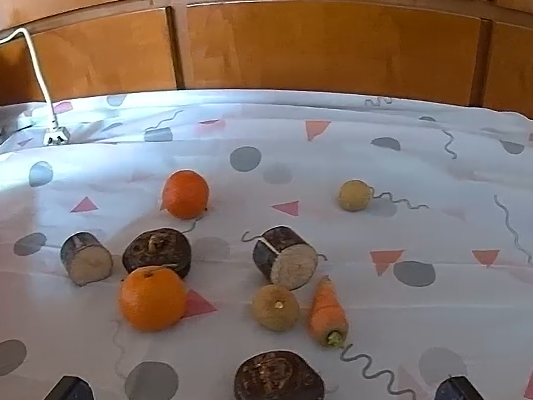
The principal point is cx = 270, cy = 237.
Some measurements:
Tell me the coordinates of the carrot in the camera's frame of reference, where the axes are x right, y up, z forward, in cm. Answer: [3.7, -3.0, 23.4]
